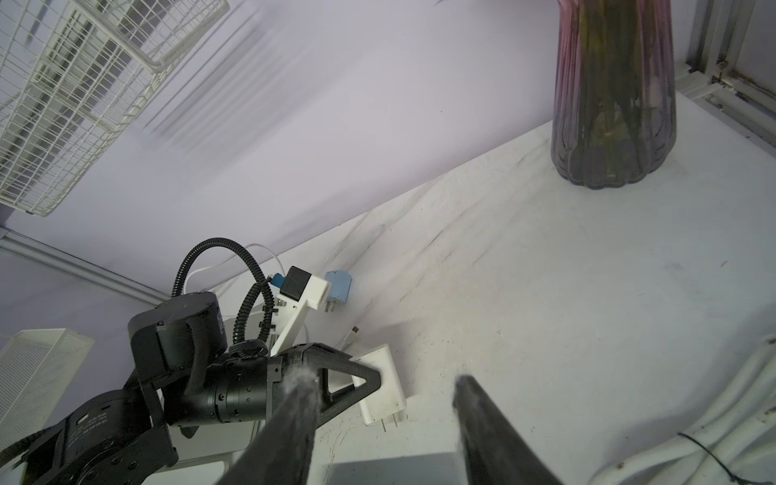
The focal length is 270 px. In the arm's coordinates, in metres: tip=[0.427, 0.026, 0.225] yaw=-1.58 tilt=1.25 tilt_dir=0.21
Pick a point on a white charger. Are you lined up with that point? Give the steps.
White charger: at (388, 399)
Going straight down, the gripper lands at: (516, 453)
Offset right in the picture: about -0.101 m
Offset up in the picture: about 0.042 m
Picture right, in the arm's axes = (cos(yaw), sin(yaw)) = (cos(-1.58), sin(-1.58)) = (-0.009, -1.000)
Picture up, in the arm's axes = (-sin(yaw), cos(yaw)) = (1.000, -0.009)
Move = offset right * picture right + offset up * picture up = -0.101 * (-0.009, -1.000) + 0.042 * (1.000, -0.009) = (0.043, 0.101) m
New position = tip + move = (0.427, 0.026) + (0.043, 0.101) = (0.470, 0.127) m
Length of the move = sqrt(0.043^2 + 0.101^2) = 0.110 m
Lined up (within 0.02 m)? 0.110 >= 0.02, so no
